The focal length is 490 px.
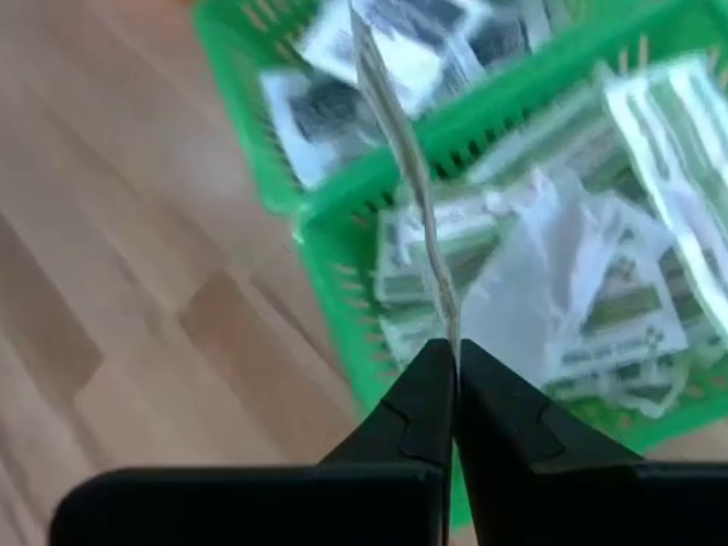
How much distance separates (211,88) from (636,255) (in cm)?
24.1

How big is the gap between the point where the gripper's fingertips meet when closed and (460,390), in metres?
0.024

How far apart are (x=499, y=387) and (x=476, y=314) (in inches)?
2.91

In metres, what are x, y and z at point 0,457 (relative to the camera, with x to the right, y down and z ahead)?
(-0.203, 0.103, 0.292)

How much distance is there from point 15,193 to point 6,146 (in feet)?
0.124

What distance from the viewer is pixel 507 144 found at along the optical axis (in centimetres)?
15.9

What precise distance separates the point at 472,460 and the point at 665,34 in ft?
0.465

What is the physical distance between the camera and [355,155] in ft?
0.627

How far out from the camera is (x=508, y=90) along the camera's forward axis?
0.152m

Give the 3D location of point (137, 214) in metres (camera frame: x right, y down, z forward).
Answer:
(-0.126, -0.033, 0.286)

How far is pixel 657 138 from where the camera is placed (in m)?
0.131

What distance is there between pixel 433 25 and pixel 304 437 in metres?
0.177

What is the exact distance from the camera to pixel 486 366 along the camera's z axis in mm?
88

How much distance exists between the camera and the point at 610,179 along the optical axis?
13.8 centimetres

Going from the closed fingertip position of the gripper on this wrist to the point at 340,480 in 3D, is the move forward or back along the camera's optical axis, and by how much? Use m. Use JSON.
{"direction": "back", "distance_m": 0.073}

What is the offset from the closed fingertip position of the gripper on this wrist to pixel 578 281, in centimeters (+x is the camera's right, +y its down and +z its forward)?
(4.1, -1.6, 2.7)

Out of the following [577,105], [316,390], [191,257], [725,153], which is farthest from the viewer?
[191,257]

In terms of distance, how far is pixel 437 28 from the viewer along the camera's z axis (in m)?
0.176

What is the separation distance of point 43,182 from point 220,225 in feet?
0.470

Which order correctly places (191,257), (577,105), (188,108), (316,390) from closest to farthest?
(577,105) < (316,390) < (191,257) < (188,108)

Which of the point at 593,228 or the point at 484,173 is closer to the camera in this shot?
the point at 593,228

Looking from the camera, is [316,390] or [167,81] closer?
[316,390]

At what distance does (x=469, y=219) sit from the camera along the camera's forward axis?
0.506 ft

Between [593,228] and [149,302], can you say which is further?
[149,302]

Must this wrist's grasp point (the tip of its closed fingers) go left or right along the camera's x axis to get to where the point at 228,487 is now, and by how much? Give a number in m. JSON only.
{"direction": "left", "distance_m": 0.030}

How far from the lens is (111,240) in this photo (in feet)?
0.952

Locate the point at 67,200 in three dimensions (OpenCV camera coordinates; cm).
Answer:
(-17.8, -4.3, 31.1)
